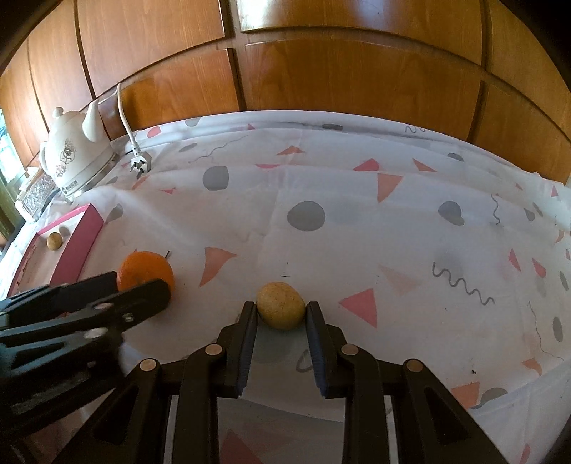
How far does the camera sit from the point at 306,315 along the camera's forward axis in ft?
0.371

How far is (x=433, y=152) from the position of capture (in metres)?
0.225

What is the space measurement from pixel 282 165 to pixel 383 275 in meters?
0.131

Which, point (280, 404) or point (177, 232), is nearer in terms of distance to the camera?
point (280, 404)

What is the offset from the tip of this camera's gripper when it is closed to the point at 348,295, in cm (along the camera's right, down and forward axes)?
(4.1, -0.7, 0.3)

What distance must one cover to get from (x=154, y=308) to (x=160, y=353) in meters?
0.033

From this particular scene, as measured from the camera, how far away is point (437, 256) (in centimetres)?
14.0

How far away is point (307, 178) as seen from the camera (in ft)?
0.623

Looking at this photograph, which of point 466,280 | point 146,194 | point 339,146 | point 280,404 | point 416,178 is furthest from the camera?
point 339,146

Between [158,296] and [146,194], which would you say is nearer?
[158,296]

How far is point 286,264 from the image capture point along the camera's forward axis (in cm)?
15.0

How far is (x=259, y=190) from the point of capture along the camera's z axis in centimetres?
19.6

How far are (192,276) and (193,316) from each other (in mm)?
31

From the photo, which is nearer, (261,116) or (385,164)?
(385,164)

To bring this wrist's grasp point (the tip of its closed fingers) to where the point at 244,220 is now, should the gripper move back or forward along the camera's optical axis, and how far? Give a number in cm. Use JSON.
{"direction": "forward", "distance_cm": 5.0}

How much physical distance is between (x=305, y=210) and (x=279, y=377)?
12.7cm

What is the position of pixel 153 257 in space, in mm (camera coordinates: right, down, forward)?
(-81, 5, 124)

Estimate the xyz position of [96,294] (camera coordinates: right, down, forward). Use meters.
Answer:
(-0.125, 0.030, 0.107)

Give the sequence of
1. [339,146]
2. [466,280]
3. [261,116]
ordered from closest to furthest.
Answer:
[466,280]
[339,146]
[261,116]

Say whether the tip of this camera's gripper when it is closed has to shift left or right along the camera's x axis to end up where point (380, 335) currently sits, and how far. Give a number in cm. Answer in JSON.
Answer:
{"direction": "right", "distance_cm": 5.8}

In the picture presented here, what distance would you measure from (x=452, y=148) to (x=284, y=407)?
369 mm

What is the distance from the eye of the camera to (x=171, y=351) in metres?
0.113

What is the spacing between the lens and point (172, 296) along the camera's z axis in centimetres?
13.8

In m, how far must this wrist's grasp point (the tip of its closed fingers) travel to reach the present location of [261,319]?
0.014

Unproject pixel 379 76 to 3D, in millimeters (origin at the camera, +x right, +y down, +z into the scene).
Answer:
(138, -243, 213)

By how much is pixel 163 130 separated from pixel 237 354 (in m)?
0.388

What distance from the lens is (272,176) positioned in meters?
0.194
